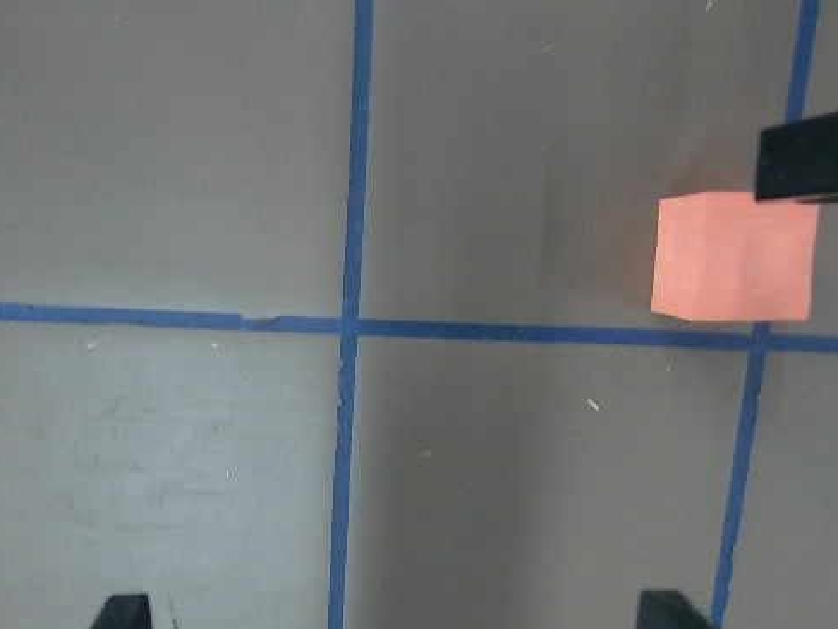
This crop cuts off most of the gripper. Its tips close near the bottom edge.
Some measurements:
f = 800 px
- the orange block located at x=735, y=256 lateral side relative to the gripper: Right.
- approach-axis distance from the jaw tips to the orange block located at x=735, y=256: 10.7 in.
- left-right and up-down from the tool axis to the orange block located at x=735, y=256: Right: 7.3 in; up: 2.5 in.
